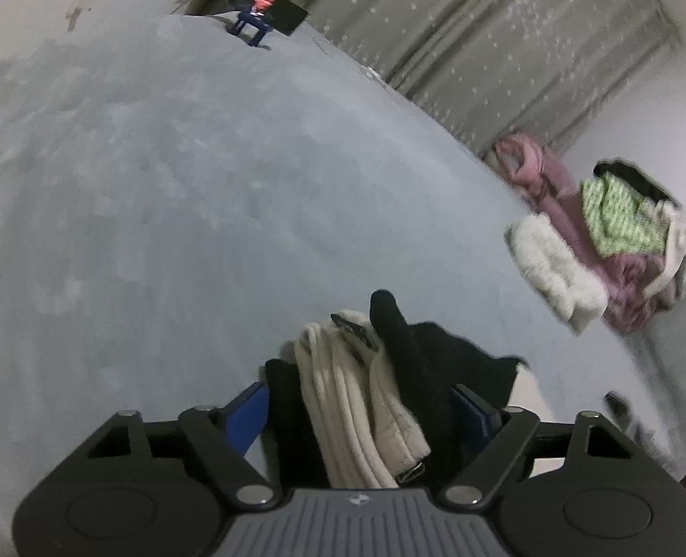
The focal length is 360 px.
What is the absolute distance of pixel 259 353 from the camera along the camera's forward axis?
0.522 feet

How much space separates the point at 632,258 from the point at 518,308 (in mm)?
1080

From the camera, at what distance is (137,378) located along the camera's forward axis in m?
0.114

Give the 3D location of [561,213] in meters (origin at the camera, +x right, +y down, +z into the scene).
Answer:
(1.001, -0.321, 1.387)

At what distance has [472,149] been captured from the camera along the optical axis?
235.0 centimetres

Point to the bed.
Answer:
(165, 215)

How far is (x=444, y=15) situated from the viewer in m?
1.698

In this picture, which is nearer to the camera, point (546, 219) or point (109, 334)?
point (109, 334)

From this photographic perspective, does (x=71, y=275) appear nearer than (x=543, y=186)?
Yes

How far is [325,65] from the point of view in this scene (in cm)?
78.0

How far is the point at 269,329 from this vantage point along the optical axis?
0.173 meters

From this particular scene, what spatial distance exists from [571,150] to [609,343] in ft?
6.663

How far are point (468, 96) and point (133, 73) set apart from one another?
93.06 inches

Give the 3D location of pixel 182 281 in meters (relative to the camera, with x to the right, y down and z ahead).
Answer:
(-0.076, 0.001, 0.156)

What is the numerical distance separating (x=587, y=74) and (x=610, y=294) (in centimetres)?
191.3

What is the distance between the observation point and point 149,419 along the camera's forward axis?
108 millimetres

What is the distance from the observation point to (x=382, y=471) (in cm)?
11.0

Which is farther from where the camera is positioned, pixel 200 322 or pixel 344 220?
pixel 344 220
